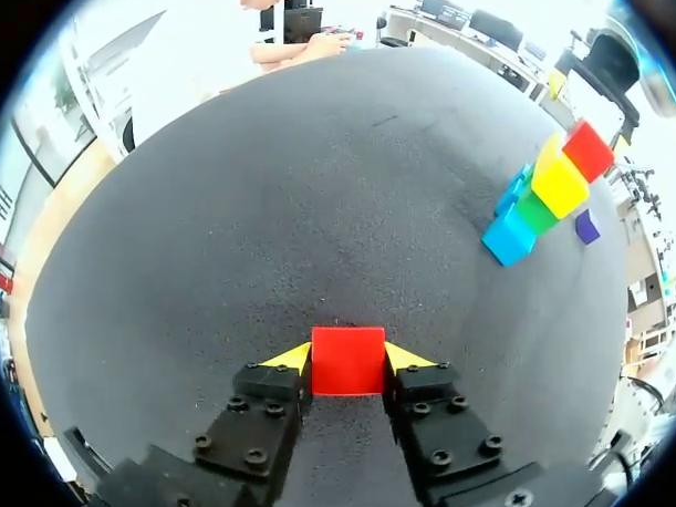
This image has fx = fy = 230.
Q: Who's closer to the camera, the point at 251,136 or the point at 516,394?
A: The point at 516,394
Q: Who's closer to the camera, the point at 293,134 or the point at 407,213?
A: The point at 407,213
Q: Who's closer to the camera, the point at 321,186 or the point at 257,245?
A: The point at 257,245
